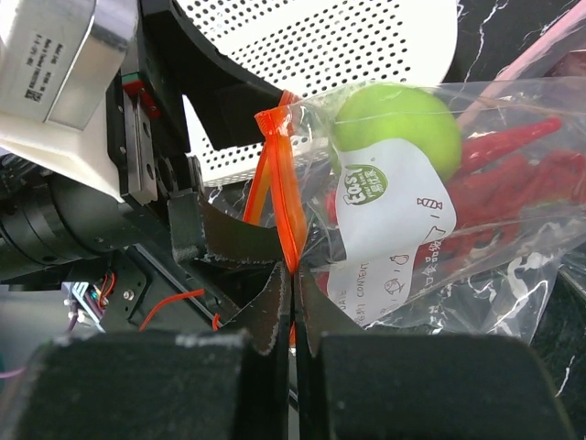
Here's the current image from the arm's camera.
**distance camera the apple at pixel column 396, row 124
Options: 28.1 cm | 17.8 cm**
17.8 cm

**Estimate how far from the lens the point at column 316, row 220 is.
Options: 4.0 cm | 8.0 cm | 16.2 cm**
16.2 cm

**I want to know how far the point at column 73, row 36 is from the camera.
Options: 4.5 cm | 8.4 cm | 1.3 cm | 2.4 cm**
8.4 cm

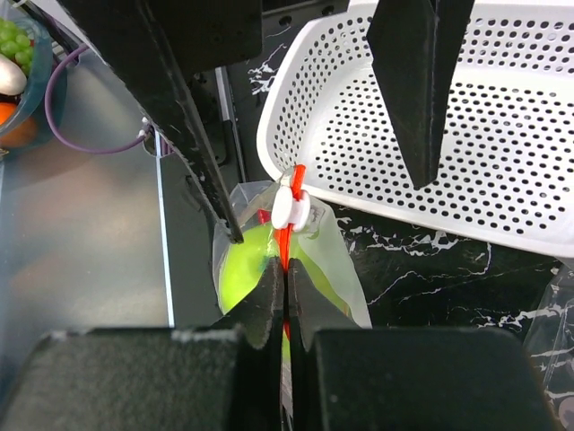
**distance camera the orange-red zip strip at pixel column 285, row 245
Options: 26.4 cm | 13.3 cm | 52.5 cm | 6.7 cm**
13.3 cm

**Estimate how far from the lens the white slider at pixel column 289, row 205 is.
Options: 43.1 cm | 23.1 cm | 80.5 cm | 12.4 cm**
12.4 cm

**I want to know how far the point at column 117, row 135 is from the camera.
Options: 57.7 cm | 111.5 cm**
57.7 cm

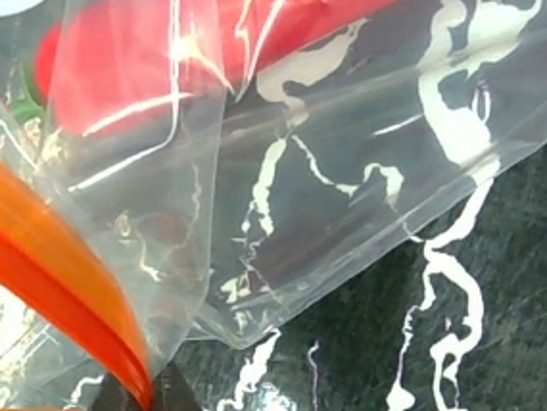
**distance camera the zip-top bag at pixel column 302, row 156
Options: 3.9 cm | 6.7 cm | 20.3 cm | 11.7 cm**
20.3 cm

**Estimate how far from the lens the point at column 133, row 25 is.
Options: 19.7 cm | 85.9 cm | 179.4 cm | 41.2 cm**
19.7 cm

**I want to know how far the point at column 428, row 187 is from the camera.
Options: 11.5 cm | 20.3 cm | 35.7 cm**
20.3 cm

